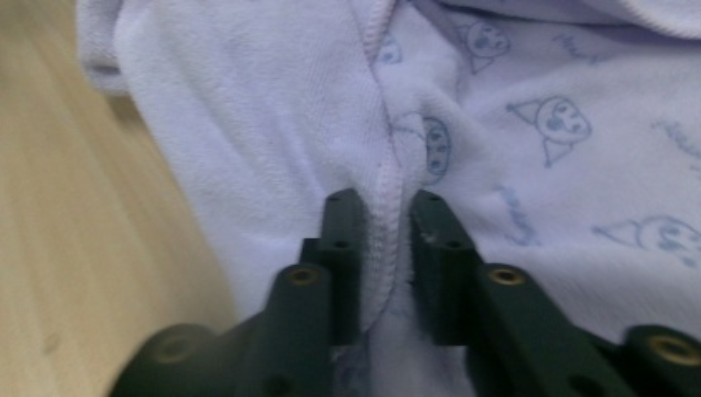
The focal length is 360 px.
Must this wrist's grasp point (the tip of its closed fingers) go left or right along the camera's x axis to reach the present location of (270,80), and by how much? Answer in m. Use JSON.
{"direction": "left", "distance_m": 0.034}

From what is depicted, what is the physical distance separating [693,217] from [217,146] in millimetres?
129

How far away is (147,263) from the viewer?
127 mm

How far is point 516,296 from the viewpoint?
0.211 feet

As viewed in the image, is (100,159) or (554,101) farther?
(100,159)

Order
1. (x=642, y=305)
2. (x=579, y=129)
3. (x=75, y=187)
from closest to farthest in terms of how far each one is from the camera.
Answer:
(x=642, y=305)
(x=579, y=129)
(x=75, y=187)

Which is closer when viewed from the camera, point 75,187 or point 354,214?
point 354,214

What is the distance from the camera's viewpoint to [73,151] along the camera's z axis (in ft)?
0.532

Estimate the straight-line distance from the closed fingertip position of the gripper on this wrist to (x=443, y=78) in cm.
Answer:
5.2

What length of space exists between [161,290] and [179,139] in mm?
51

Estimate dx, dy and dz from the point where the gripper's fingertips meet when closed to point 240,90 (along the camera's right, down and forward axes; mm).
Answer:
(-43, -43, 1)

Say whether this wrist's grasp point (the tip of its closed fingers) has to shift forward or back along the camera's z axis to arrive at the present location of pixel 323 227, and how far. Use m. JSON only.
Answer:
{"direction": "back", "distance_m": 0.031}

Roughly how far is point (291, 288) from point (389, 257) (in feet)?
0.098

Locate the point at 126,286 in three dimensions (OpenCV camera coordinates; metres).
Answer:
(-0.077, 0.030, 0.124)

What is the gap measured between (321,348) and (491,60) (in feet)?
0.396

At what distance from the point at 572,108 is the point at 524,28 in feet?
0.133

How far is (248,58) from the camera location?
0.114 metres

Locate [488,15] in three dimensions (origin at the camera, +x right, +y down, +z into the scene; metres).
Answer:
(0.053, -0.070, 0.136)

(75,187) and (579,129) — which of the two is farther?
(75,187)

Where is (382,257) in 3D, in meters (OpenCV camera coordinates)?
(0.008, 0.014, 0.089)

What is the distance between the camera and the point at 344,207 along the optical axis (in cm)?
8.8

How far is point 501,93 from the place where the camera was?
0.403 feet

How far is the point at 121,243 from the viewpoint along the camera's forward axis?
0.133 m

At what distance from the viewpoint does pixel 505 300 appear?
0.064 m

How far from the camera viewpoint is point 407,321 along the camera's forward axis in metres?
0.086

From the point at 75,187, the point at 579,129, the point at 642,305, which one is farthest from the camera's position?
the point at 75,187

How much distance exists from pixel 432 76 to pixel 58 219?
15.4 cm
